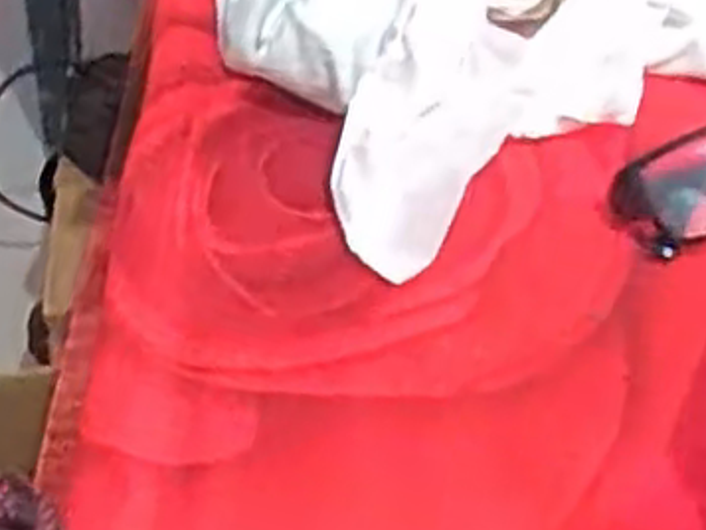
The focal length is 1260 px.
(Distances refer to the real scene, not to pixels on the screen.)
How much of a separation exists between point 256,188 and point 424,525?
0.146 meters

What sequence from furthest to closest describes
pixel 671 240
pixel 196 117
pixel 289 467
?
pixel 196 117
pixel 671 240
pixel 289 467

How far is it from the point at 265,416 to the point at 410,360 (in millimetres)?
46

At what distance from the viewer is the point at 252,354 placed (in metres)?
0.390

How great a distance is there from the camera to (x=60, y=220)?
2.877ft

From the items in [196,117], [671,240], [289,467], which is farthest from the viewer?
[196,117]

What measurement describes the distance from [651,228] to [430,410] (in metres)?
0.100

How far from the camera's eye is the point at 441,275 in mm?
406

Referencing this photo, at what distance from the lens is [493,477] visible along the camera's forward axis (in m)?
0.355

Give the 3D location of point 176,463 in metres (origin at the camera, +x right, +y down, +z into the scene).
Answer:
(-0.049, 0.056, 0.365)

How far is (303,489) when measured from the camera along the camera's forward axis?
35.3cm

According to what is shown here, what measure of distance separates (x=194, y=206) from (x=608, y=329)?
0.149 meters

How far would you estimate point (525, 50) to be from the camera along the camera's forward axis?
0.448 metres

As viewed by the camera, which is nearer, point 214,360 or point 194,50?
point 214,360

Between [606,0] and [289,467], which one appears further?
[606,0]

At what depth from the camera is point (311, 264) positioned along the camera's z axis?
413 mm

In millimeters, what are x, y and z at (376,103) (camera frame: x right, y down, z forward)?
(8, -54, 421)

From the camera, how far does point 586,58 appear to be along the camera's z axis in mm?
436

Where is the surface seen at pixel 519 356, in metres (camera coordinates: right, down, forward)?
(0.050, 0.028, 0.383)

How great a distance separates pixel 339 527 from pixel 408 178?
129mm

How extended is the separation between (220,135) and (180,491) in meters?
0.155

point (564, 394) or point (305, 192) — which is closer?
point (564, 394)

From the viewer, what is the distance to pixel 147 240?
0.431m
